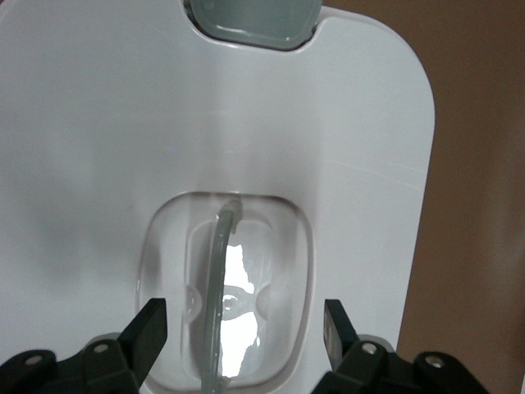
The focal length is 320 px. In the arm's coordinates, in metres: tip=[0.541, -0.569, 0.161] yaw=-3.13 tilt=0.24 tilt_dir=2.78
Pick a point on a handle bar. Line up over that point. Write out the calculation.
Handle bar: at (220, 279)
Going straight down, the gripper lands at: (234, 285)
Gap right in the picture ≈ -0.009 m
Gap up in the picture ≈ 0.008 m
Picture right, in the arm's axes = (cos(yaw), sin(yaw)) = (cos(-3.13), sin(-3.13)) = (-1.000, -0.012)
Picture up, in the arm's axes = (-sin(yaw), cos(yaw)) = (0.012, -1.000)
Move = gap right × picture right + gap up × picture up = -0.009 × (-1.000, -0.012) + 0.008 × (0.012, -1.000) = (0.009, -0.008) m
Target = tip + move = (0.541, -0.569) + (0.009, -0.008) = (0.550, -0.577) m
Length of the move = √(0.009² + (-0.008)²) = 0.012 m
Lined up before the move (within 0.02 m)? 0.012 < 0.02, so yes
